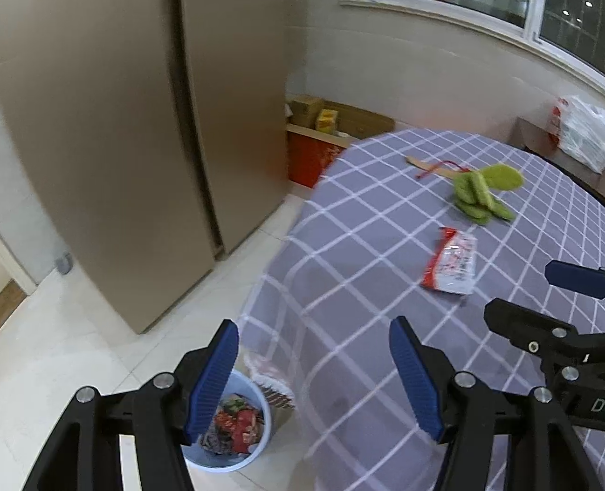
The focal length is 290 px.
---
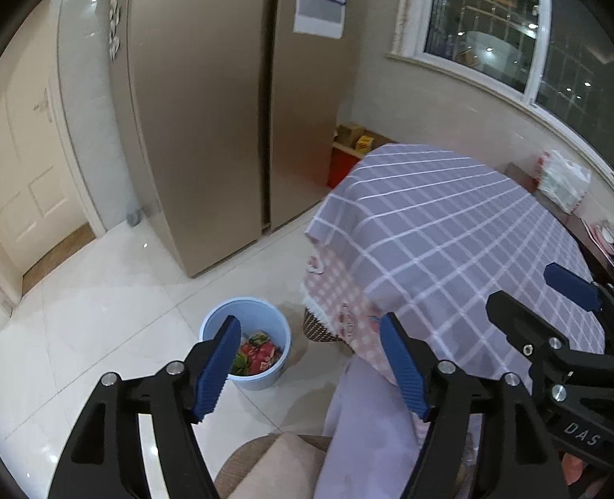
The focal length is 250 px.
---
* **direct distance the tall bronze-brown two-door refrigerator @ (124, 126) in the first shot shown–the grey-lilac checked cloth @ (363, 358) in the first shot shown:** 66.5 cm
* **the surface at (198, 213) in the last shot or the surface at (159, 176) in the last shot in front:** The surface at (159, 176) in the last shot
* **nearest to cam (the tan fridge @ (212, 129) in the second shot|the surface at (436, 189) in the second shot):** The surface at (436, 189) in the second shot
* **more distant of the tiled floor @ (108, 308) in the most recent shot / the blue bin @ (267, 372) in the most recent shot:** The tiled floor
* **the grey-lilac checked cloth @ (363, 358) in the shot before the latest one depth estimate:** 15.5 cm
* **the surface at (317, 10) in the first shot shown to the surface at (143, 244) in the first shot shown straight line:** 121.8 cm
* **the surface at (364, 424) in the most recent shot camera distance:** 25.9 cm
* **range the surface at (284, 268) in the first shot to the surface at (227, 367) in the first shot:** 11.9 cm
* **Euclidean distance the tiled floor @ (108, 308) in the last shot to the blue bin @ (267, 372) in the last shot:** 85.7 cm
